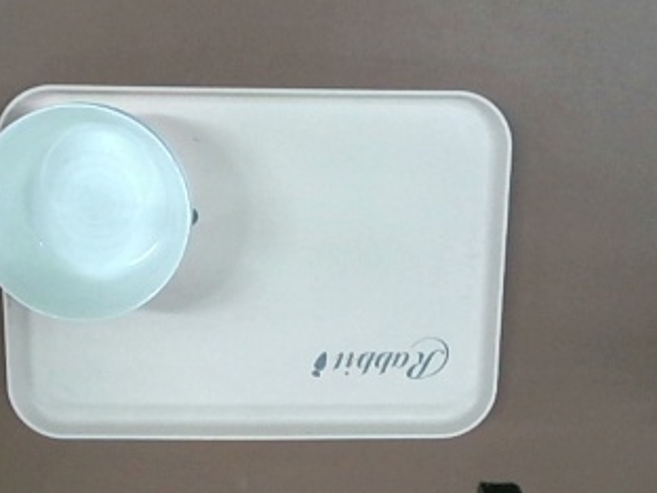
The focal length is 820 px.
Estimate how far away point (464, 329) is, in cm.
51.7
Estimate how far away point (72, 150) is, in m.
0.471
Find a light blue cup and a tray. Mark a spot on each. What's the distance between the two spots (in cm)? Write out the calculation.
Light blue cup: at (81, 213), depth ≈ 48.2 cm
Tray: at (329, 310), depth ≈ 51.2 cm
Offset across the image ≈ 16.0 cm
Depth offset = 51.2 − 48.2 = 3.0 cm
Distance = √(offset across the image² + depth offset²) = √(16.0² + 3.0²) = 16.3 cm
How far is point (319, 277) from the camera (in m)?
0.508
